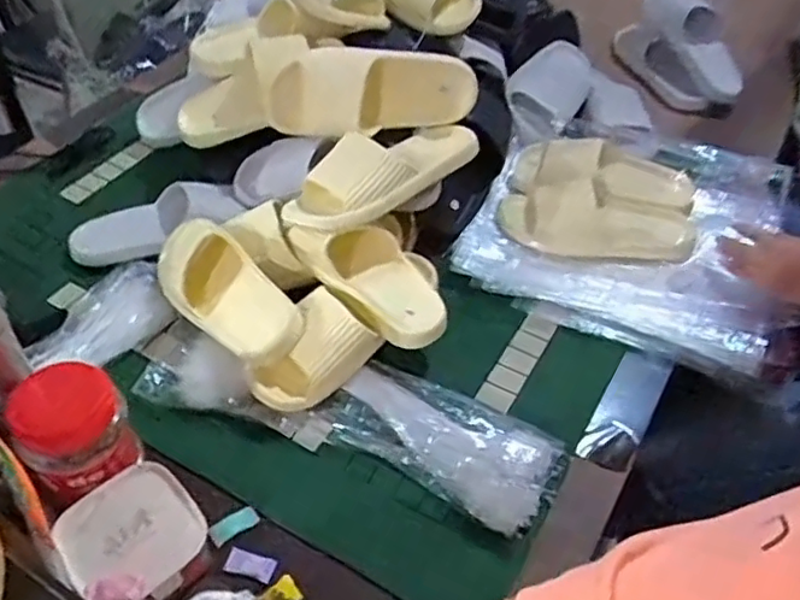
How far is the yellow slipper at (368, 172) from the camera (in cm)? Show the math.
Edges: (285, 226), (447, 125)
Actual size across the line of sight ≈ 23.0 cm
Size in pixels = sqrt((447 - 285)^2 + (226 - 125)^2) = 191 px
Focal length ≈ 710 px
Depth = focal length * actual size / size in pixels = 710 * 23.0 / 191 = 85.5 cm
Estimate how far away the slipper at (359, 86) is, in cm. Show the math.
Edges: (269, 91), (478, 91)
Actual size across the line of sight ≈ 27.4 cm
Size in pixels = 478 - 269 = 209 px
Depth = focal length * actual size / size in pixels = 710 * 27.4 / 209 = 93.1 cm
